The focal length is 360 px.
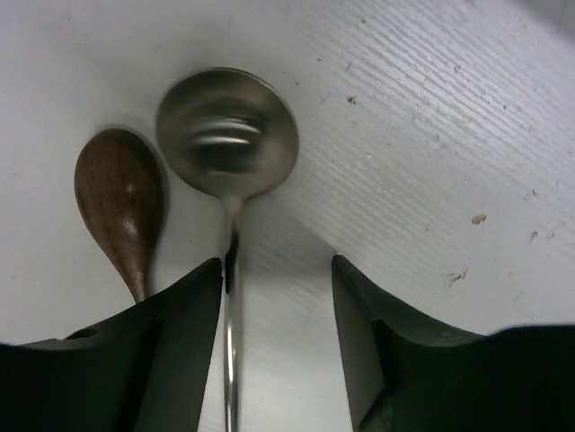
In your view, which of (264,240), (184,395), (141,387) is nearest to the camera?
(141,387)

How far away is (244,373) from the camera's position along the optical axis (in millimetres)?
174

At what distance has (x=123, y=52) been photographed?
12.4cm

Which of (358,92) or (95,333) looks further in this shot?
(358,92)

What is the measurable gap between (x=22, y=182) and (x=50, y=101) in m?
0.037

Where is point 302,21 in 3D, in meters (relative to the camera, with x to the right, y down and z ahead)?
(0.004, -0.066, 0.119)

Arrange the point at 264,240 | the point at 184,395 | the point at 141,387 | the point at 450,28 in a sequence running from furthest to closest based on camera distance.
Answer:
the point at 264,240 → the point at 450,28 → the point at 184,395 → the point at 141,387

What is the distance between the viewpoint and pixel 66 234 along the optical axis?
0.151m

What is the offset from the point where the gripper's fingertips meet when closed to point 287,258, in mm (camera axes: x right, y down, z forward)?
(5, -2, 2)

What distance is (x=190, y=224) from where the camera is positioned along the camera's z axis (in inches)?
5.78

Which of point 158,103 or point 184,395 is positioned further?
point 158,103

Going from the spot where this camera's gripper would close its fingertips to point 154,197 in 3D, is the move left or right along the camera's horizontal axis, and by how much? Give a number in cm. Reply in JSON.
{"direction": "left", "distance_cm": 4.6}

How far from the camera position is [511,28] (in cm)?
11.7

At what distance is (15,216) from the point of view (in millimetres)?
149

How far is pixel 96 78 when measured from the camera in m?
0.128

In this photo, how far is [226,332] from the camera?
0.543ft

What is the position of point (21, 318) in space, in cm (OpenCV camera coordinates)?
(-12.8, 4.8, 16.8)

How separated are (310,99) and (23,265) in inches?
5.71

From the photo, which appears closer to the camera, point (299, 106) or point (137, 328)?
point (137, 328)

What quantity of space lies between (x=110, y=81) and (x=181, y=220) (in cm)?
5.8

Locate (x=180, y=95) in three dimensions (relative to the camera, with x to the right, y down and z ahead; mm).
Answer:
(-38, -43, 123)

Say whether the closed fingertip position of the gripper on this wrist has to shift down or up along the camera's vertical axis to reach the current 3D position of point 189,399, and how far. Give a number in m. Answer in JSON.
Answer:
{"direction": "down", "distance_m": 0.027}

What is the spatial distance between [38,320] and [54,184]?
0.237 ft

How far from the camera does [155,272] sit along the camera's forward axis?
15.6 cm

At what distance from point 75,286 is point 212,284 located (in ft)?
0.277

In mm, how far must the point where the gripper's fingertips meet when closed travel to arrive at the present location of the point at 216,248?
26

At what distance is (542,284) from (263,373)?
0.132 metres
